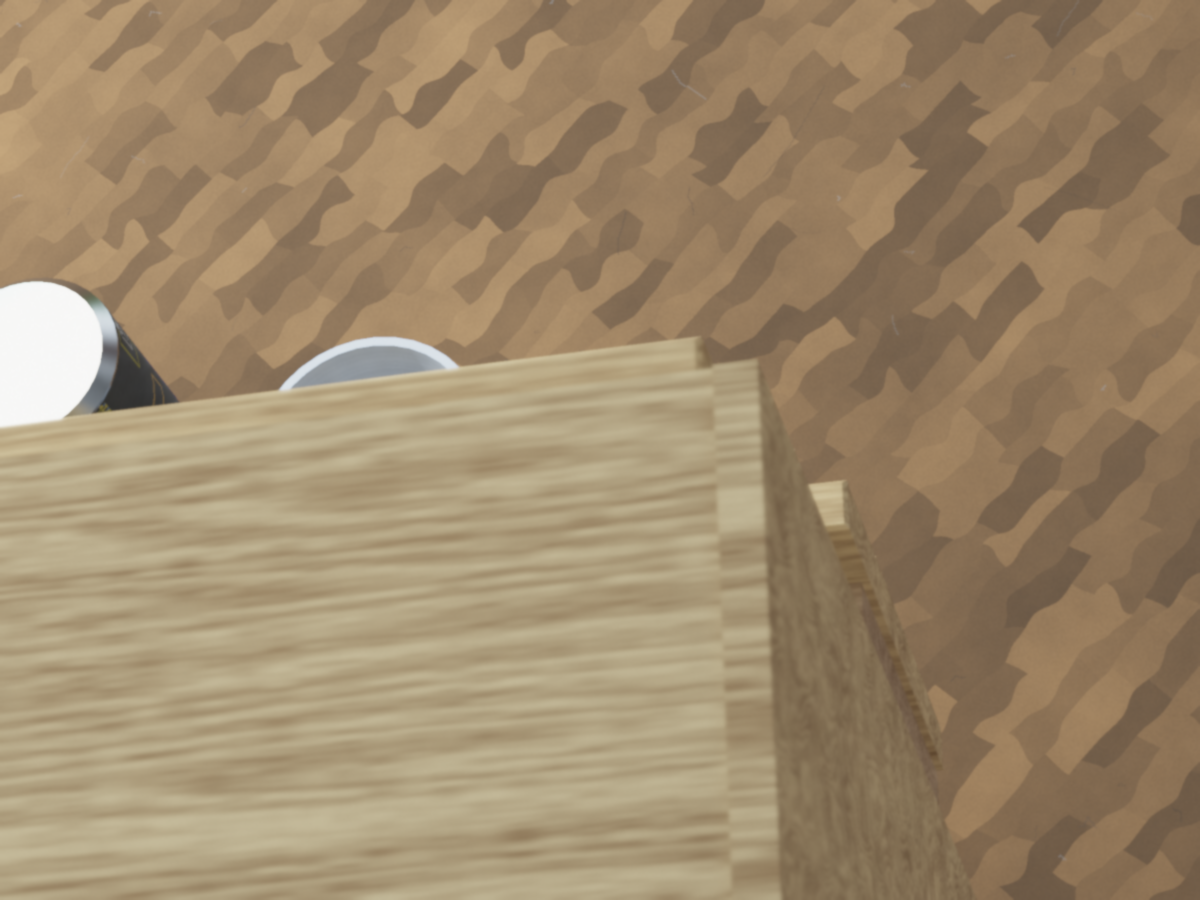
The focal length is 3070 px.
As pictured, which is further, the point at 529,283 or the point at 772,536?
the point at 529,283

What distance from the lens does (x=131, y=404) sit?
1018 mm

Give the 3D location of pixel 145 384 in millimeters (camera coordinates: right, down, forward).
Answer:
(-152, -22, 1029)

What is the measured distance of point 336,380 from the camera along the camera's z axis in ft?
3.392

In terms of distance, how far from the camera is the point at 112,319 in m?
1.014

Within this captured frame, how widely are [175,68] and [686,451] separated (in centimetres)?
74.7

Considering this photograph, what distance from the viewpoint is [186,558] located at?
50.7 centimetres

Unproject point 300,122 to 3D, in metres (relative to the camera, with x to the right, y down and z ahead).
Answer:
(-0.115, -0.126, 1.177)

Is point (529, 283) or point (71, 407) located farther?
point (529, 283)

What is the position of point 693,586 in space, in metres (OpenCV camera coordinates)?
(0.015, 0.021, 0.483)

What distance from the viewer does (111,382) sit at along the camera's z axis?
1.003 meters

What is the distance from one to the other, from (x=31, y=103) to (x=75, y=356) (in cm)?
23.8

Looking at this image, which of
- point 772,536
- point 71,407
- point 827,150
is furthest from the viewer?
point 827,150

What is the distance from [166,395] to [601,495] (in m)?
0.577

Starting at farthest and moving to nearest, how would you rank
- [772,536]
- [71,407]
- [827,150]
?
[827,150] > [71,407] > [772,536]

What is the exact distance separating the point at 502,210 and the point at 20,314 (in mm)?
202

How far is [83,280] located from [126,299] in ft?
0.069

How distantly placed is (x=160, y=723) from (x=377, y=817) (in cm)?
4.2

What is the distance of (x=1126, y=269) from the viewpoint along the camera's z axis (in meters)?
1.067

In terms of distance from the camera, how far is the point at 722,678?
18.70 inches

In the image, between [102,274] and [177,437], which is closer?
[177,437]

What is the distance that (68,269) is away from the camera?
3.847 feet

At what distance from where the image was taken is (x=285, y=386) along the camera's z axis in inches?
40.31
